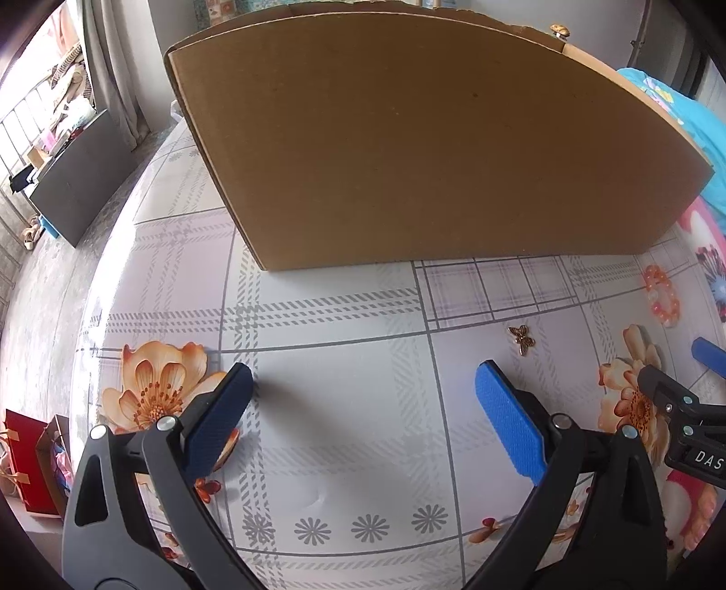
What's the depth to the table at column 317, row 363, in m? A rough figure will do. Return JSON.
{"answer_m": 0.12}

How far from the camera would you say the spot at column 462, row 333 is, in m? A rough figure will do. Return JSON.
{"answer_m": 0.12}

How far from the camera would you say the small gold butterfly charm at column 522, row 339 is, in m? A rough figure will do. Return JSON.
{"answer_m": 0.12}

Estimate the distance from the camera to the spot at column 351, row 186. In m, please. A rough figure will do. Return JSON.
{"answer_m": 0.09}

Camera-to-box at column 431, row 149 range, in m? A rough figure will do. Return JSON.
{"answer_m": 0.08}

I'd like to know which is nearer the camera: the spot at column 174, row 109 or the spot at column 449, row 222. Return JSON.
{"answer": "spot at column 449, row 222"}

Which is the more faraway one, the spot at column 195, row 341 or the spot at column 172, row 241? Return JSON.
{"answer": "spot at column 172, row 241"}

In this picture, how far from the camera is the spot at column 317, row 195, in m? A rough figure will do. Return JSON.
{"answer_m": 0.10}

